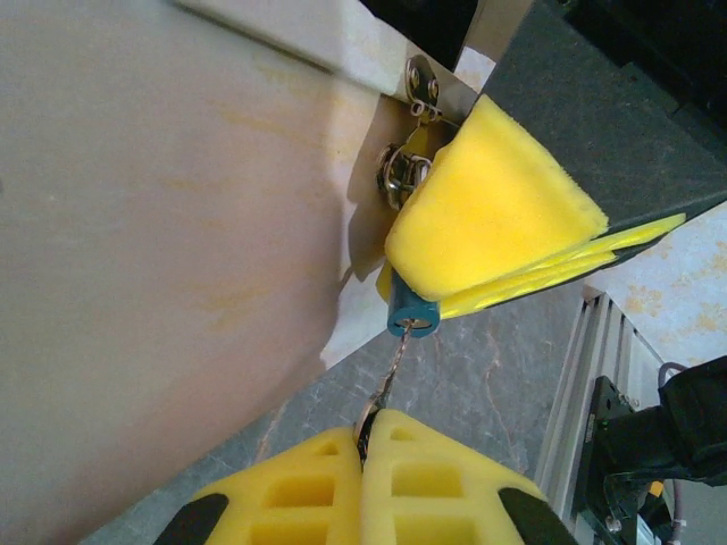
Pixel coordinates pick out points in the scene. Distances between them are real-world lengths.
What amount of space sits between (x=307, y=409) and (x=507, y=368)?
0.231 metres

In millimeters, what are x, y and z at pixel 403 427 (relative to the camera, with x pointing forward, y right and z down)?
(84, 9, 29)

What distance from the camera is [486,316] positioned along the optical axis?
44.5 cm

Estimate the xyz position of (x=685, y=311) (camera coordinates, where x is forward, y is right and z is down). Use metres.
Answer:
(0.652, 0.482, 0.056)

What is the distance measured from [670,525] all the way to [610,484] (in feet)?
0.396

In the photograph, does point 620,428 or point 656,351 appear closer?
point 620,428

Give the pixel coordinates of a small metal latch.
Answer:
[399,170]

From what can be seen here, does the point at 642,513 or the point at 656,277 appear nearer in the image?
the point at 642,513

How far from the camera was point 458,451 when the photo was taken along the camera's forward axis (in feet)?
0.242

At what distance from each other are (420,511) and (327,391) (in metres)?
0.231

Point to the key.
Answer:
[389,376]

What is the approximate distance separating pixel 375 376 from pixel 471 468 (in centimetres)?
25.0

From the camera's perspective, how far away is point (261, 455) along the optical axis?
23.7 centimetres

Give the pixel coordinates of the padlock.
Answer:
(411,313)

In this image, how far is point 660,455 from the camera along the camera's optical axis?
395mm

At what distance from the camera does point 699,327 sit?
2.133ft

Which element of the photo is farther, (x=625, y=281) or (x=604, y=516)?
(x=625, y=281)

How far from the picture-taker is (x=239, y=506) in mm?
63

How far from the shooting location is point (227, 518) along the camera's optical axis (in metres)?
0.061

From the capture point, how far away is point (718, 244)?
1.970 feet
